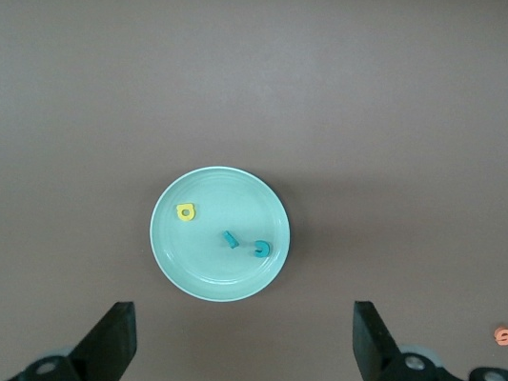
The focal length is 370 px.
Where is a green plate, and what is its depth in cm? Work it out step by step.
Location: (231, 199)
Edge pixels: (151, 234), (289, 234)
Apparent span = 289 - 151 = 138 px
Real span: about 19.5 cm
Distance = focal length * real span / apparent span = 370 * 19.5 / 138 = 52.3 cm
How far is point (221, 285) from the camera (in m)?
0.544
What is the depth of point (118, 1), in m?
0.505
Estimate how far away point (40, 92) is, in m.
0.524
